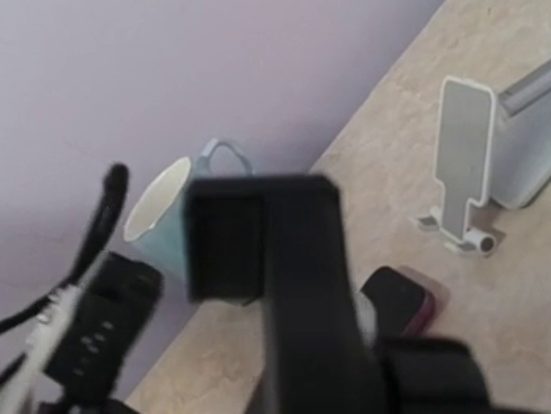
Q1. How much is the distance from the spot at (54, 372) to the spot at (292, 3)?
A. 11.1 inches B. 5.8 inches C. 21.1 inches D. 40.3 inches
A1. C.

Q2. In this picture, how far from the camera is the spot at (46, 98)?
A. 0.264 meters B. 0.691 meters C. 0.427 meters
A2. B.

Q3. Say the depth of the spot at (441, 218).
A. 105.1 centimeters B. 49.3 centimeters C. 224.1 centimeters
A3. B.

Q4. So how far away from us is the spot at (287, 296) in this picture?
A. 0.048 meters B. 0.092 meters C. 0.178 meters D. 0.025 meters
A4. B.

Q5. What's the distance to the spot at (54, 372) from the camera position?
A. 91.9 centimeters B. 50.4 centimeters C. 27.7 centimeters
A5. C.

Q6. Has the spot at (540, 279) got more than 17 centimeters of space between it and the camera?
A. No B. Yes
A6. B.

